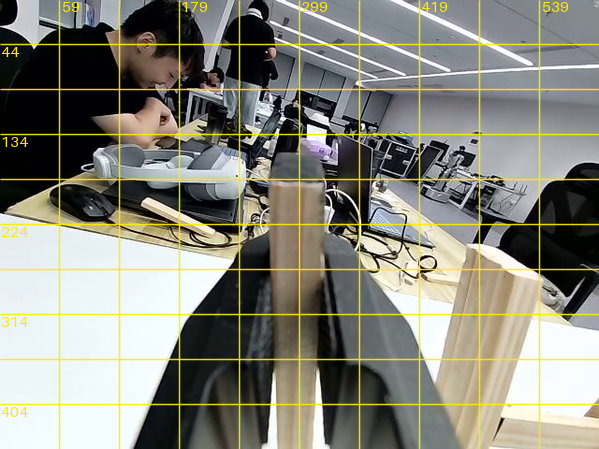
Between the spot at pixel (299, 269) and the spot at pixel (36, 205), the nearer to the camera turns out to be the spot at pixel (299, 269).
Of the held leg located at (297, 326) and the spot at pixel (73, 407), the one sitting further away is the spot at pixel (73, 407).
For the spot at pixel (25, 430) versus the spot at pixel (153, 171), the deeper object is the spot at pixel (153, 171).
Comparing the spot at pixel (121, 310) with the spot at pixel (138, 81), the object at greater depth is the spot at pixel (138, 81).
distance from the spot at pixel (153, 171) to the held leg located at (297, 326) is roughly 59.3 cm
